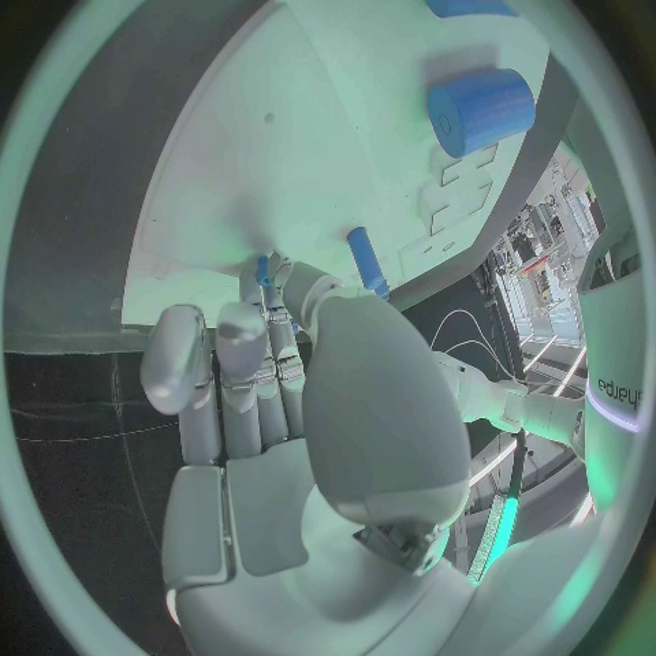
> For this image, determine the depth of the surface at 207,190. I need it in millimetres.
75
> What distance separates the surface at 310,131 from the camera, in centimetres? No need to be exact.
7
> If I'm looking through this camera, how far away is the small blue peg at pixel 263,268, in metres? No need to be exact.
0.12
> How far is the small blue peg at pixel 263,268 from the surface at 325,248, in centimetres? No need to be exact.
6
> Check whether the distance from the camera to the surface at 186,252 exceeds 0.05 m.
yes
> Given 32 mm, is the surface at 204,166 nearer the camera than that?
no
